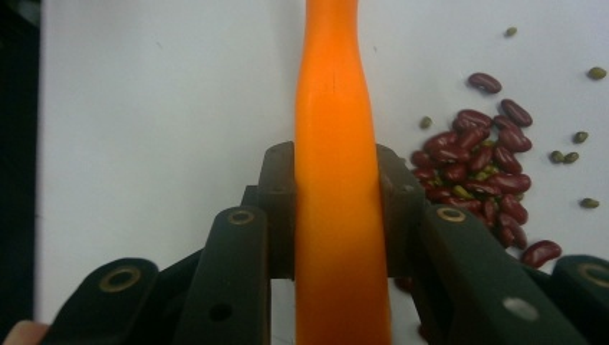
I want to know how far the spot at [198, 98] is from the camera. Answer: Measured from the camera, the spot at [198, 98] is 0.181 m away.
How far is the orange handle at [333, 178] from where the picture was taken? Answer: Relative to the camera, the orange handle at [333, 178] sits at a depth of 0.083 m.
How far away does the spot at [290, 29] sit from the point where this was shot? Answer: Measured from the camera, the spot at [290, 29] is 0.182 m away.
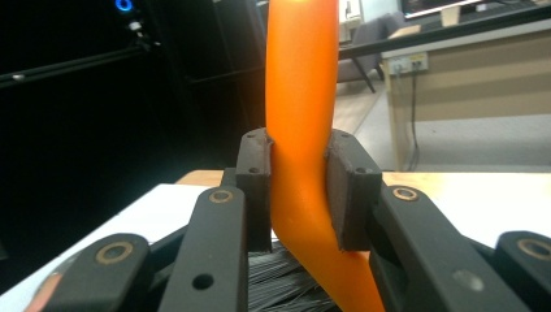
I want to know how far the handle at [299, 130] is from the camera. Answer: Measured from the camera, the handle at [299, 130] is 0.092 m away.
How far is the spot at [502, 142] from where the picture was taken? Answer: Relative to the camera, the spot at [502, 142] sits at a depth of 1.326 m.
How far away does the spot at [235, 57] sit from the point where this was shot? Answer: Measured from the camera, the spot at [235, 57] is 1.404 m away.
